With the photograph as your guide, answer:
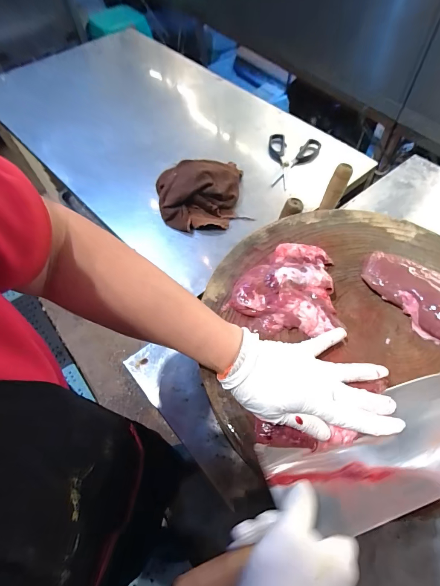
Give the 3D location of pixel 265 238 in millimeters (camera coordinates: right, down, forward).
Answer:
(70, -76, 461)

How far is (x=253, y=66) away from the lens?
2.431 m

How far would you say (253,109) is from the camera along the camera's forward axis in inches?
34.91

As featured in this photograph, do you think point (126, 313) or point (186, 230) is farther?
point (186, 230)

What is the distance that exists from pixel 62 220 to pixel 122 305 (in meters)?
0.082

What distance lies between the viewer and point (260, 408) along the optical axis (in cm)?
27.8

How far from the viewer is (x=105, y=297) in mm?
276

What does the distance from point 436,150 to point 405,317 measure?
1040 millimetres

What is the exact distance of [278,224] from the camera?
1.561 feet

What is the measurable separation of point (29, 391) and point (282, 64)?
2.192 metres

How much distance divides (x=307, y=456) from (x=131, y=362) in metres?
0.307

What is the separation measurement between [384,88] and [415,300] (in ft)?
5.151

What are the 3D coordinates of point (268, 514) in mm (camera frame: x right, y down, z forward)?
(42, 194, 239)

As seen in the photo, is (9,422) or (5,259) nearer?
(9,422)

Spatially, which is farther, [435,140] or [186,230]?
[435,140]

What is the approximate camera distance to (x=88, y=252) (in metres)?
0.272

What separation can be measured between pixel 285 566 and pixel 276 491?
0.243ft

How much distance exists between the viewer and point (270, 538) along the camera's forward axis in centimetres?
20.4

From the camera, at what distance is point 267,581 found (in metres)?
0.180

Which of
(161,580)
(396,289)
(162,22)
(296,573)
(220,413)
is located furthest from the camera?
(162,22)

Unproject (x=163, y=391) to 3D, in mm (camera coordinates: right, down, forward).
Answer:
(-83, 151, 448)

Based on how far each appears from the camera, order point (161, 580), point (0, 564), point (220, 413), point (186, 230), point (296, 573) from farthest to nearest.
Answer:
1. point (161, 580)
2. point (186, 230)
3. point (220, 413)
4. point (296, 573)
5. point (0, 564)
